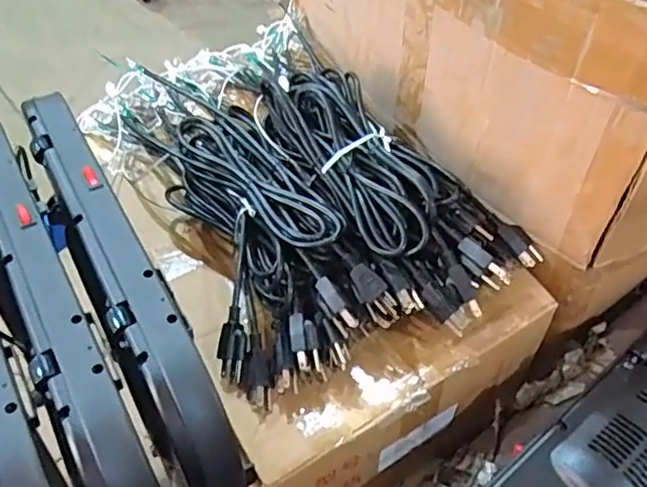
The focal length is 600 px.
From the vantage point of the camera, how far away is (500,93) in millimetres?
562

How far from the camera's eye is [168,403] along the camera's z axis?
0.44m

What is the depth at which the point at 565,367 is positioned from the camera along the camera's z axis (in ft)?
2.06

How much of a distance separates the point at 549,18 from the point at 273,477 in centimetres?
43.9

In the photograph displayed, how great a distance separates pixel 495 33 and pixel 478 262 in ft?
0.67

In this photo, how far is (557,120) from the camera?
0.53 meters

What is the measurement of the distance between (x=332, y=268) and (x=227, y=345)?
0.12m

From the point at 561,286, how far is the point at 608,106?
224 millimetres

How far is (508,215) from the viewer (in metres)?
0.63

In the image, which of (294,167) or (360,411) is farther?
(294,167)

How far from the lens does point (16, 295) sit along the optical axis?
48.8 cm

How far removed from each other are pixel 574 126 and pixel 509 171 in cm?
9.2

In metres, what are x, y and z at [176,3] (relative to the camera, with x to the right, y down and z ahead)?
(-0.663, -1.079, 2.717)

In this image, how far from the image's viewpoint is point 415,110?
694 millimetres

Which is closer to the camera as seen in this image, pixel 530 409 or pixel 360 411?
pixel 360 411

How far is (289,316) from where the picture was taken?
55.3 centimetres

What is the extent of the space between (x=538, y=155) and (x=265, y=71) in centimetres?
38.2

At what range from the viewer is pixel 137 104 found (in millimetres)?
788

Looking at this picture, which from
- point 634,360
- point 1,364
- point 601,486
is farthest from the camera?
point 634,360

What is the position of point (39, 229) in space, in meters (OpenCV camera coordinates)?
(-0.247, -0.012, 0.525)

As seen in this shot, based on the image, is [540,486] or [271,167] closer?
[540,486]

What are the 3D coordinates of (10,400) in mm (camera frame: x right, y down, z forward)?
(-224, 112, 431)

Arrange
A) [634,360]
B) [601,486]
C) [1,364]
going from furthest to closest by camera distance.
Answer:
[634,360] > [601,486] > [1,364]
